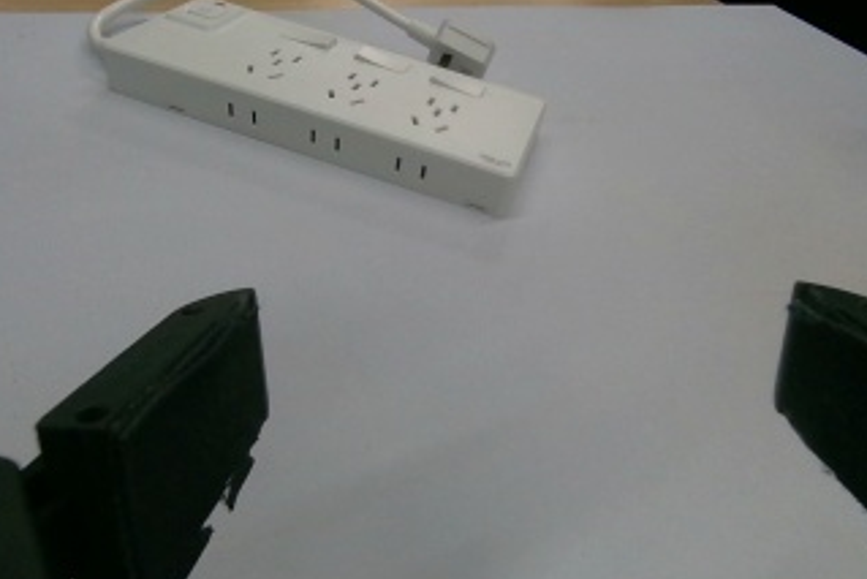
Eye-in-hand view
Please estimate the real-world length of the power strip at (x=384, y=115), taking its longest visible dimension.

8.5 inches

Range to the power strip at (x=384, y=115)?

11.2 inches

